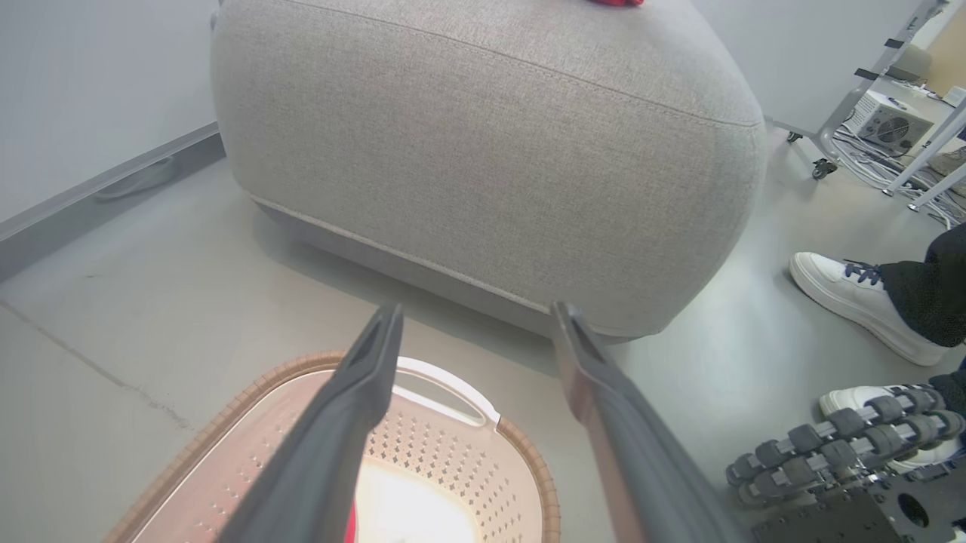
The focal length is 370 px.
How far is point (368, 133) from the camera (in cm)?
32.6
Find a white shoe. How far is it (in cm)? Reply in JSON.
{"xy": [843, 285], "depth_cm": 61.9}
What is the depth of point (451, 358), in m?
0.455
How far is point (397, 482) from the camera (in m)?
0.325
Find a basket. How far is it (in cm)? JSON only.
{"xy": [454, 485], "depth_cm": 31.1}
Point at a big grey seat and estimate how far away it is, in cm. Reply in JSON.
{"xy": [504, 145], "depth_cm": 29.4}
